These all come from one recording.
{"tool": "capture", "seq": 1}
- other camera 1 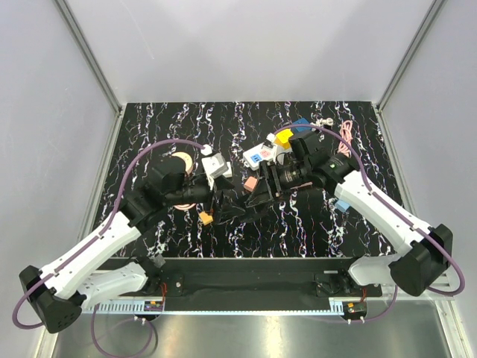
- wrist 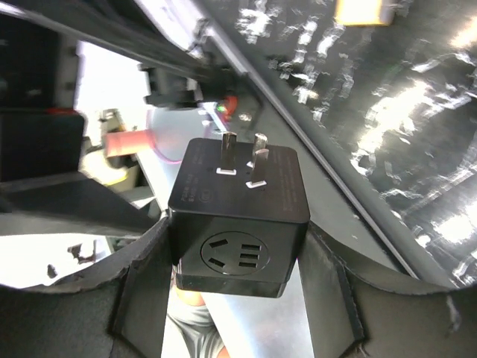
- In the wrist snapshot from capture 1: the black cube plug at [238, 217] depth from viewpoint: 115 mm
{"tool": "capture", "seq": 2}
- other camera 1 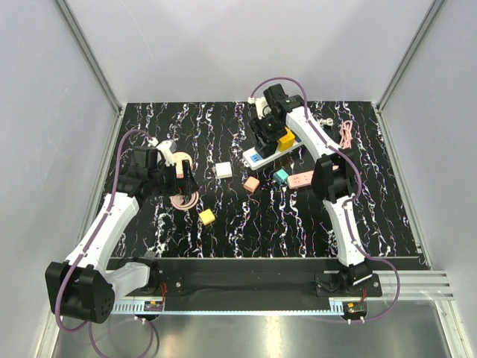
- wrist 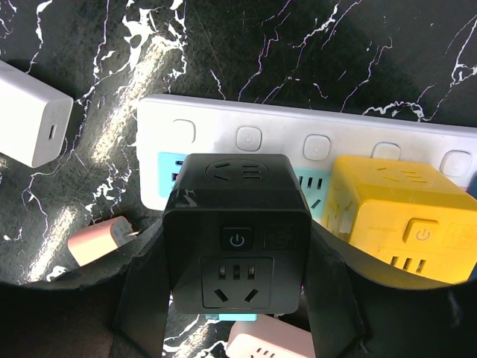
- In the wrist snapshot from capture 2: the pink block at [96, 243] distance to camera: 228 mm
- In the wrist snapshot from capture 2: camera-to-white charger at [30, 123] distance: 190 mm
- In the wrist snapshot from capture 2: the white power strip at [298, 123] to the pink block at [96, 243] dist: 177 mm
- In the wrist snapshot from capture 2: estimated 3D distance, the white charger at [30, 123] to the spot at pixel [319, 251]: 198 mm
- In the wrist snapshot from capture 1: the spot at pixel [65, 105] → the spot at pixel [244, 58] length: 363 mm
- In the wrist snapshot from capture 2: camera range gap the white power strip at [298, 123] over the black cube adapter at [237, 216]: 66 mm
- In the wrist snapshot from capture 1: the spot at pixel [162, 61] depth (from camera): 120 mm
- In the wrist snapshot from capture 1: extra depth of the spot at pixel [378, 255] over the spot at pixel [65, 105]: 181 mm
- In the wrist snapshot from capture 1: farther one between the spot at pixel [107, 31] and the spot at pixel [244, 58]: The spot at pixel [244, 58]
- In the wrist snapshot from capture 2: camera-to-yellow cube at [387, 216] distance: 128 mm
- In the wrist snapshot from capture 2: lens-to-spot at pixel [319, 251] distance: 104 mm
